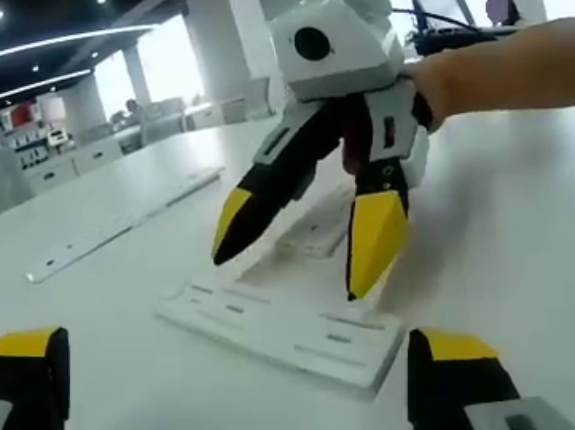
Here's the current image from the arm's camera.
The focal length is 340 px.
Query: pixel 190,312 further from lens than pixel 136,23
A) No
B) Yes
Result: A
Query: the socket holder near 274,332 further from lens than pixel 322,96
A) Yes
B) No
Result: B
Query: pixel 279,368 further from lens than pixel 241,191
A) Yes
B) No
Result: B
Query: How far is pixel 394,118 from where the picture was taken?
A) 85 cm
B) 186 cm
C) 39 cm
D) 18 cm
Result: D
